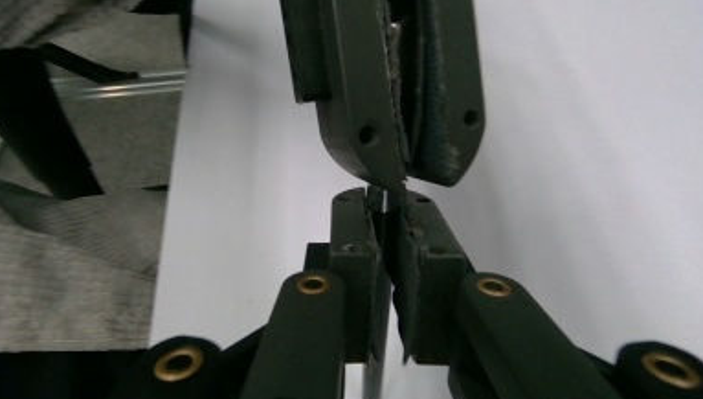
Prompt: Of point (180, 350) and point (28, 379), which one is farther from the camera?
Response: Point (28, 379), it's more distant.

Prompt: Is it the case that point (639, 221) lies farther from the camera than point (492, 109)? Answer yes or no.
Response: No

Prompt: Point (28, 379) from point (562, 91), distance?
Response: It comes to 339 millimetres.

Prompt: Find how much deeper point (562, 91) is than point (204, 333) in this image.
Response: Point (562, 91) sits 71 millimetres further back.

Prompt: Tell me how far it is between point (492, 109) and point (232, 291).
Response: Somewhere around 179 millimetres.

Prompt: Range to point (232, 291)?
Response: 185 millimetres from the camera.

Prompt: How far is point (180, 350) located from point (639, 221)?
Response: approx 221 millimetres

